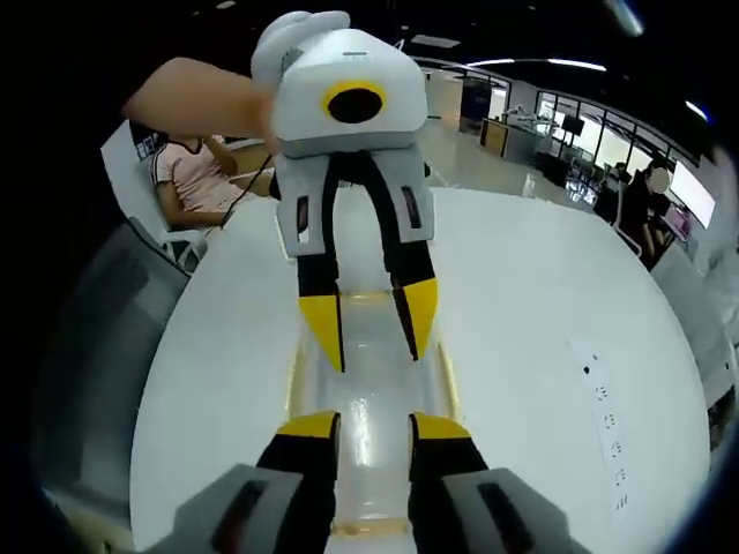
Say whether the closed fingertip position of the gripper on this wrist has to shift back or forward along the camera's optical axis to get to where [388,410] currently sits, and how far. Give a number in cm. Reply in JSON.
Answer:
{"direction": "forward", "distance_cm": 8.1}

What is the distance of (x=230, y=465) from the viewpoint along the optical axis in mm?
159

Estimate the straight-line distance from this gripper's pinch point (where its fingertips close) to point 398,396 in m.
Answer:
0.101

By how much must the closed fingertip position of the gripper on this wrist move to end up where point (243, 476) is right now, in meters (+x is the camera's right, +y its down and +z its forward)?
(-0.050, 0.000, -0.077)

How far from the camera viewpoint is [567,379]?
0.212 metres

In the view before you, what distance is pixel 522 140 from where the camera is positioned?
10.633ft

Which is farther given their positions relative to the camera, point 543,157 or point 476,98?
point 476,98

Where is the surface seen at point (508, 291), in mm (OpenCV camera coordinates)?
(197, -5, 310)

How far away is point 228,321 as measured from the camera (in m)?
0.276

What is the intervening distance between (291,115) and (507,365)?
290 millimetres

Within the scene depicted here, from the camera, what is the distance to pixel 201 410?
0.635 ft

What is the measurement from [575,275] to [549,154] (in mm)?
5000

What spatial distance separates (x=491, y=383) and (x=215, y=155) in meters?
1.179

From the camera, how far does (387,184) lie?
0.133m

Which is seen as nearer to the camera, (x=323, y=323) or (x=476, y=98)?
(x=323, y=323)

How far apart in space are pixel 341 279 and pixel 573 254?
48.6cm

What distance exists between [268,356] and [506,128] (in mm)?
5077

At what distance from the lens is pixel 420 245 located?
13.8 centimetres

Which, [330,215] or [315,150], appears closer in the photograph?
[315,150]

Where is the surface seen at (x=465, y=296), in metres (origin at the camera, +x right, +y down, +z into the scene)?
(0.125, 0.002, 0.304)

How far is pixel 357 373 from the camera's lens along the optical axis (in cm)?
23.5

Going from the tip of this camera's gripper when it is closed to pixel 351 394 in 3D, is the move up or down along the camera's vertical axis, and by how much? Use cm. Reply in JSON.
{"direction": "down", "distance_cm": 4.0}

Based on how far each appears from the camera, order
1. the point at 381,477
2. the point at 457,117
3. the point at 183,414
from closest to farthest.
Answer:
the point at 381,477 → the point at 183,414 → the point at 457,117

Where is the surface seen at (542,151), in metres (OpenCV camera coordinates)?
(3.394, -2.848, 3.296)

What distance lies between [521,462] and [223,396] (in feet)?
1.021

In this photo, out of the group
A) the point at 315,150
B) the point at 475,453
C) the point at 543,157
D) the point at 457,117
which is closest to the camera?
the point at 475,453

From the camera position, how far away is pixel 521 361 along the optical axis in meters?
0.235
